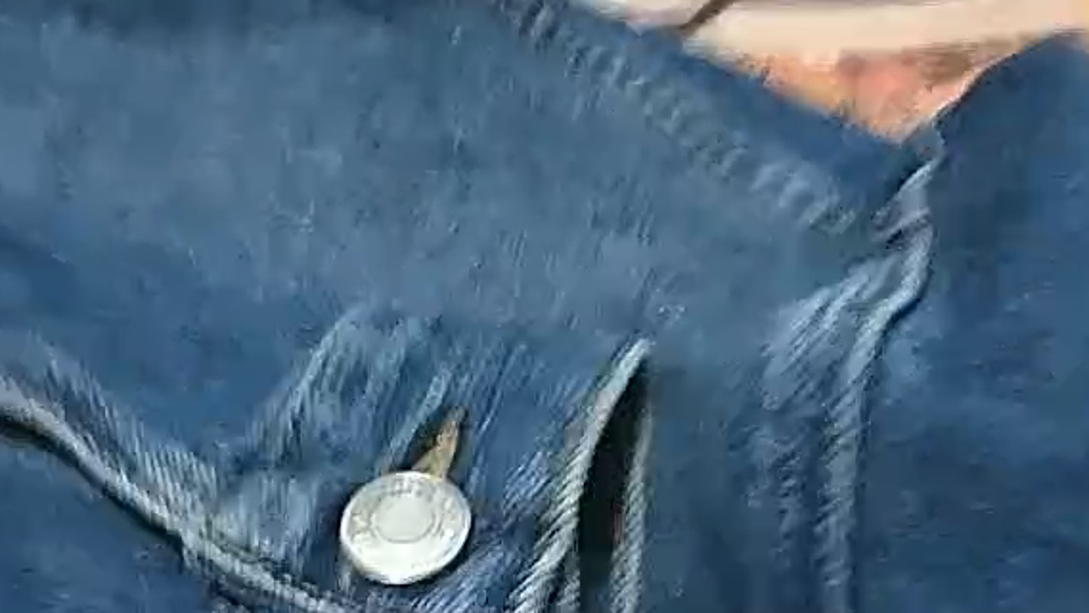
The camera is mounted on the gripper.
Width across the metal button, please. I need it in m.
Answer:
Approx. 0.016 metres
